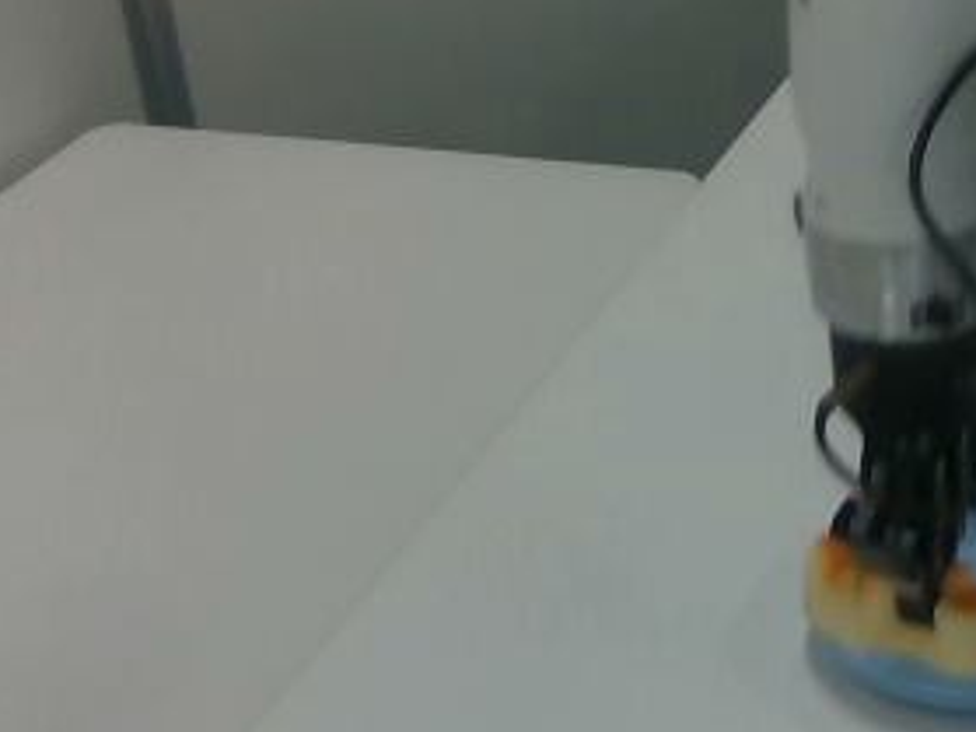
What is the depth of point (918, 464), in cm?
97.6
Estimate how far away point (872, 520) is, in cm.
96.3
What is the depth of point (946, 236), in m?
0.883
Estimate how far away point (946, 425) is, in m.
0.949
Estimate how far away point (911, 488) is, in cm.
97.8
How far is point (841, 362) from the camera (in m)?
0.950
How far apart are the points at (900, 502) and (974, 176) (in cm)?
16.5
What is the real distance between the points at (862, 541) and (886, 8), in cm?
24.5
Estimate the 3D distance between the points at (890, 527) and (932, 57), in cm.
22.0
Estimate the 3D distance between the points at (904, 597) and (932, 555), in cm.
2.9
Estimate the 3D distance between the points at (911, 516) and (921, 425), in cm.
6.8
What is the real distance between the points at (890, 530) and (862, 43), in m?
0.228
